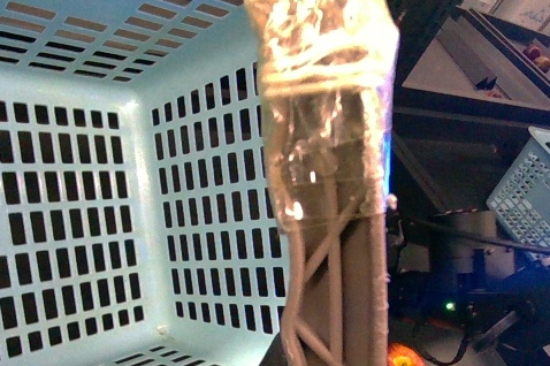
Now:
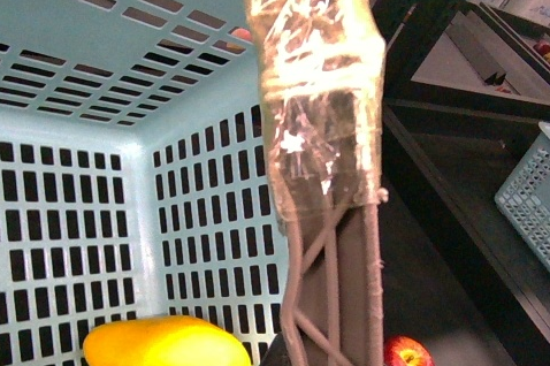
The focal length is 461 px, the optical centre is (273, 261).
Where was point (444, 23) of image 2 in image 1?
[434, 29]
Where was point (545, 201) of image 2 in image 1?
[537, 205]
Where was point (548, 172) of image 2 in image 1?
[538, 176]
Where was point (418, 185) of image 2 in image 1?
[410, 191]
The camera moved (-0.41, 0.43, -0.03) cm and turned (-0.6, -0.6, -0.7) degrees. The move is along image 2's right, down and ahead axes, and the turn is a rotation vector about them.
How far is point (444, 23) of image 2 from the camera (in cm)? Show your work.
In image 1: (434, 29)
Lens distortion: small
Corrected for the turn = (434, 29) rotated by (0.6, 0.6, 0.7) degrees = (443, 24)
Disparity in x = 443 - 444 = -1 px, too small to triangulate
Depth by eye ≈ 94.7 cm
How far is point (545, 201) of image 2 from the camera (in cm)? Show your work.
In image 1: (537, 205)
Lens distortion: small
Corrected for the turn = (537, 205) rotated by (0.6, 0.6, 0.7) degrees = (544, 203)
Disparity in y = 203 - 201 = 2 px, too small to triangulate
Depth by eye ≈ 99.6 cm
